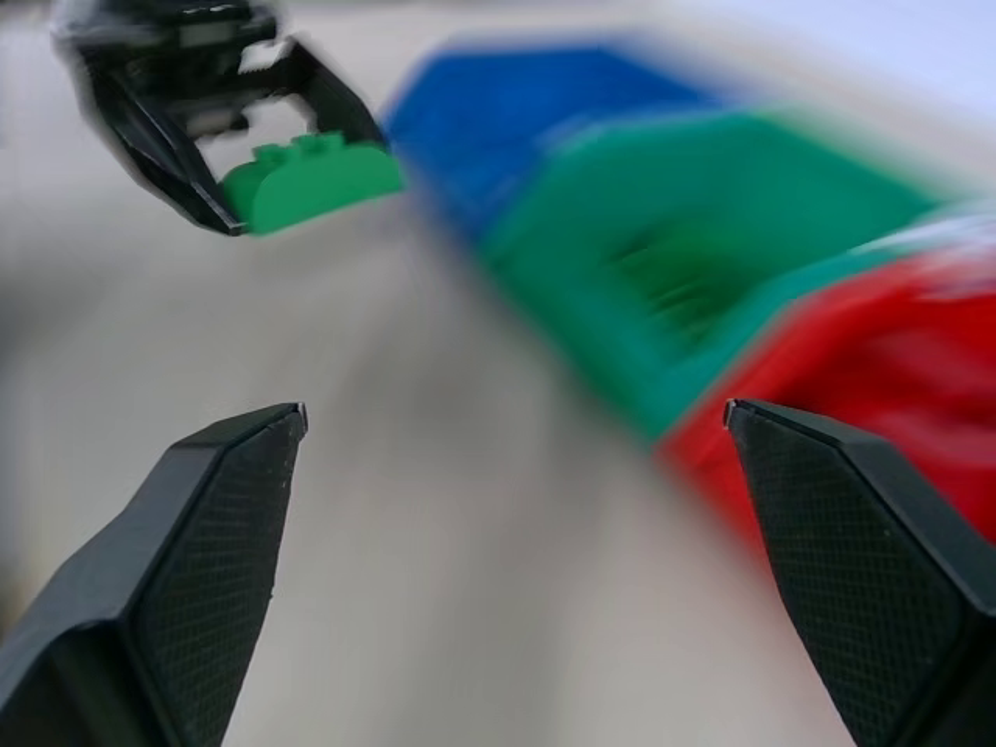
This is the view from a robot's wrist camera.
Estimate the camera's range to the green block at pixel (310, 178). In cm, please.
Approximately 21.2 cm.

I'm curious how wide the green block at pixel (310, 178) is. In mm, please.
27 mm, roughly.

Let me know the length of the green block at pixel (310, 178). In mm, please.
59 mm.

